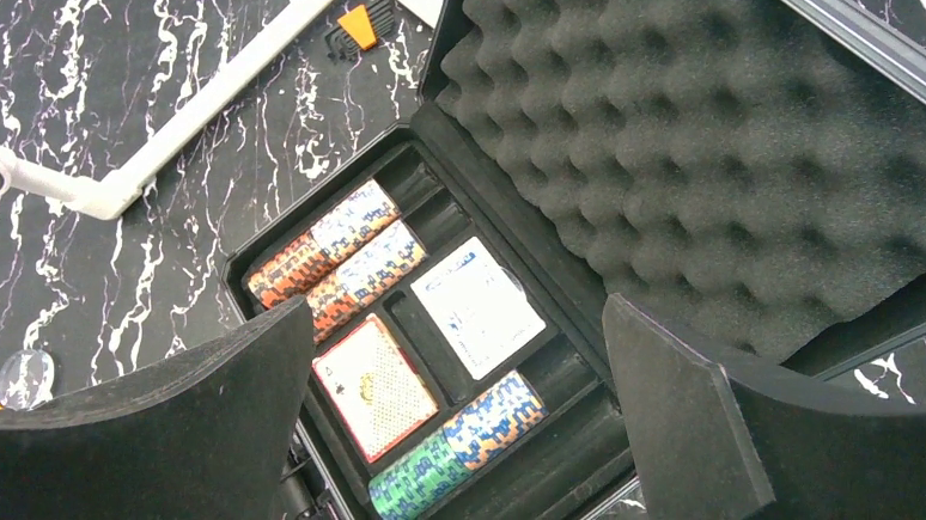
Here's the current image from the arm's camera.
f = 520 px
sideways alignment to the green roll at <428, 472>:
2.3 cm to the left
